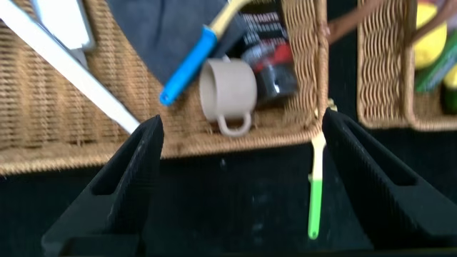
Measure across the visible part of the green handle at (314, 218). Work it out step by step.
True size ≈ 7.6 cm
Opposite edges: (313, 239), (316, 181)
Apparent size = √((316 − 313)² + (239 − 181)²) = 58 px
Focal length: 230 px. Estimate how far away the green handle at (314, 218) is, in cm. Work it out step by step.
Depth = focal length × true size / apparent size = 230 × 7.6 / 58 = 30.1 cm
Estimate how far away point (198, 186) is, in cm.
25.0
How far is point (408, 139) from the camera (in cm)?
33.7
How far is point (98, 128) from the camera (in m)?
0.21
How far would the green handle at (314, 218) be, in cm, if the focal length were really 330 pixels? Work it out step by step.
Depth = focal length × true size / apparent size = 330 × 7.6 / 58 = 43.2 cm
